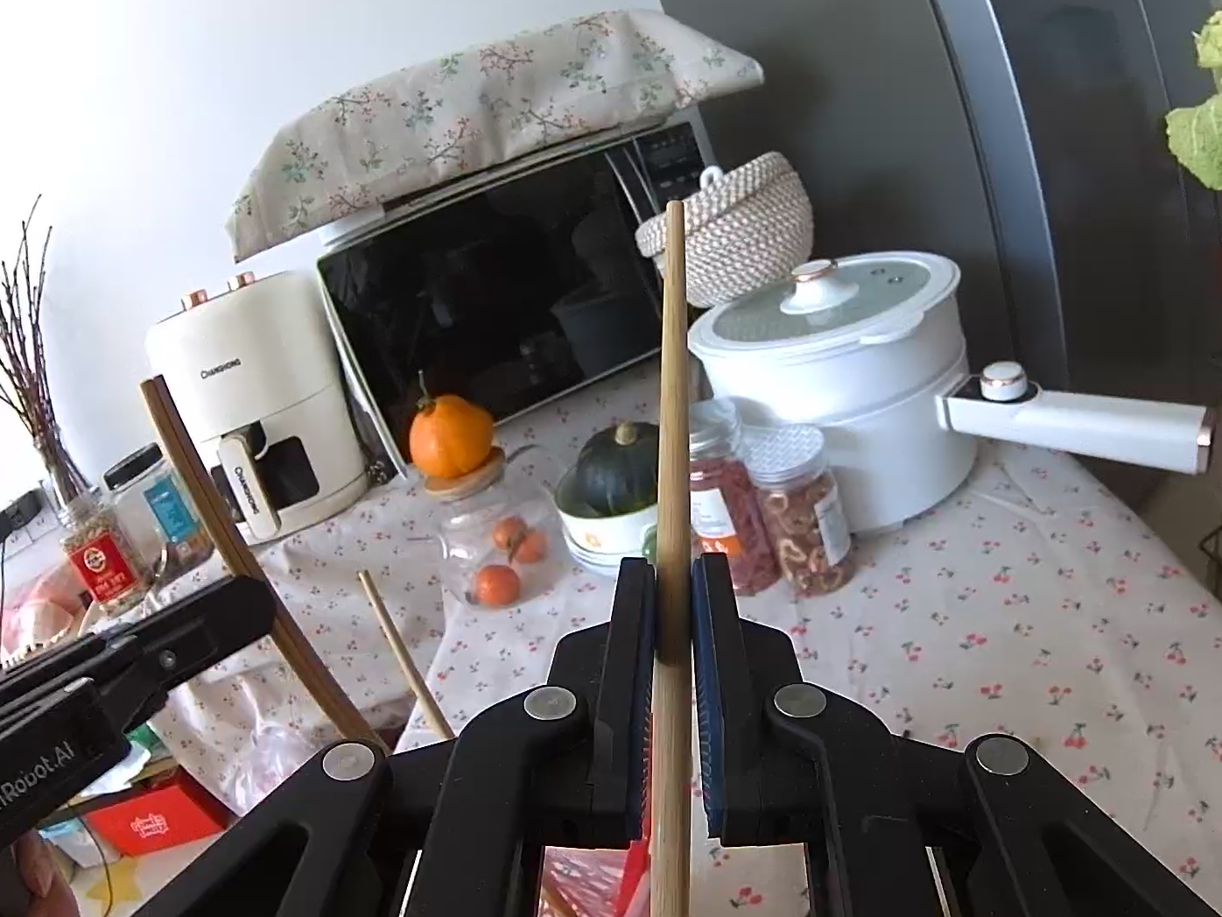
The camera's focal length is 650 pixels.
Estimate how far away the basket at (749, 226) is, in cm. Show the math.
Actual span ≈ 11.0 cm
Edge pixels: (730, 172), (757, 288)
Span in pixels = √((757 − 730)² + (288 − 172)²) = 119 px
Distance from the camera = focal length × actual span / span in pixels = 650 × 11.0 / 119 = 60.1 cm
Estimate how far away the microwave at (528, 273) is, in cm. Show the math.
Actual span ≈ 26.5 cm
Edge pixels: (482, 171), (580, 387)
Span in pixels = √((580 − 482)² + (387 − 171)²) = 237 px
Distance from the camera = focal length × actual span / span in pixels = 650 × 26.5 / 237 = 72.7 cm
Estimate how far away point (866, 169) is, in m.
0.752
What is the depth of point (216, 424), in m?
0.604
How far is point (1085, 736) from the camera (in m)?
0.268
